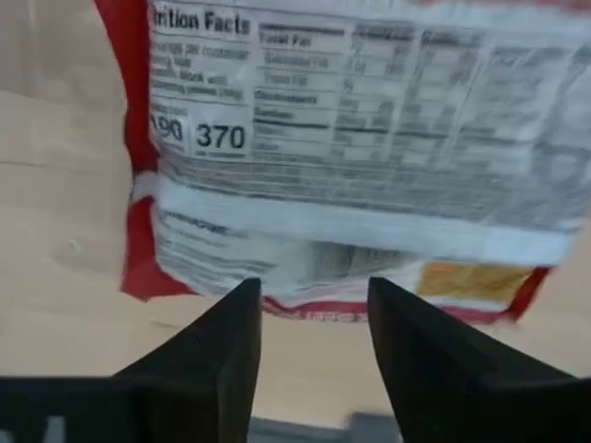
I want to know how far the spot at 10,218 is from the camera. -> 15.4 cm.
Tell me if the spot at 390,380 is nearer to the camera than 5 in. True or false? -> True.
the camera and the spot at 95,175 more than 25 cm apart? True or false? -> False.
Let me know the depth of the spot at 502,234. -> 14.8 cm.
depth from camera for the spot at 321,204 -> 13.8 cm.
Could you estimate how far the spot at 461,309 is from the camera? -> 17.0 cm.
